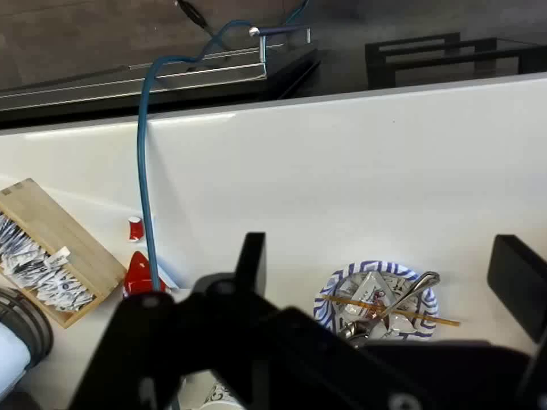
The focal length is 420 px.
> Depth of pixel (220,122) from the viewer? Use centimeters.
That's 48.0 cm.
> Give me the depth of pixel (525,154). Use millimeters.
426 mm.
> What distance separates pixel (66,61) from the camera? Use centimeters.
Maybe 142.9 cm.
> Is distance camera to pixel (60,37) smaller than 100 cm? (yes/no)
No
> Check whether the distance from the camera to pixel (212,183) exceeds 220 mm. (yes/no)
Yes
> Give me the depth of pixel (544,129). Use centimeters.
The depth is 41.2 cm.
